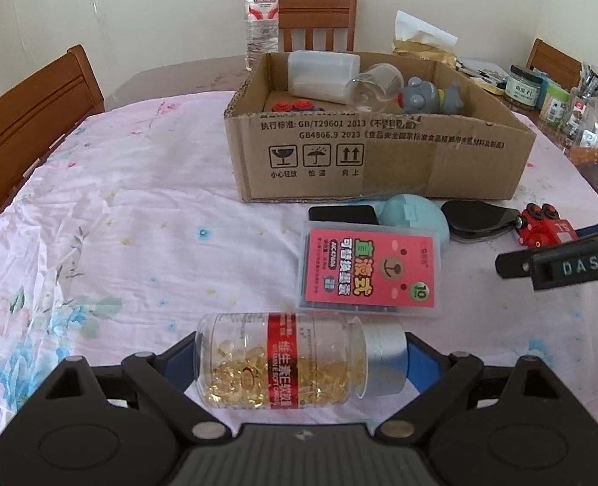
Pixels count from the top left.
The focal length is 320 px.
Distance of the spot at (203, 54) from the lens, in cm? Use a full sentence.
Relative to the camera, the spot at (203, 54) sits at a depth of 116.1 centimetres.
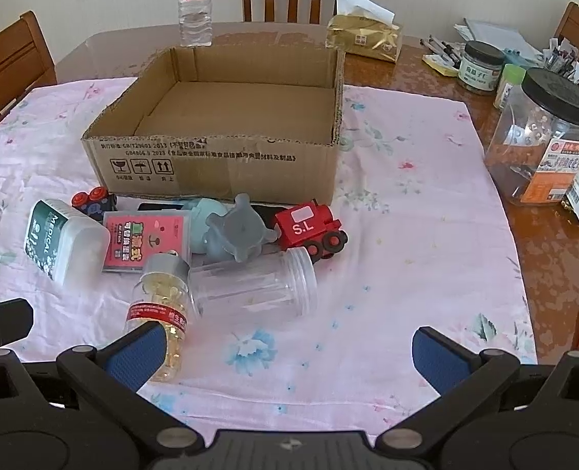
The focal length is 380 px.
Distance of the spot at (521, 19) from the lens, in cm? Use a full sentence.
Relative to the camera, the spot at (521, 19) sits at a depth of 115.1 centimetres.
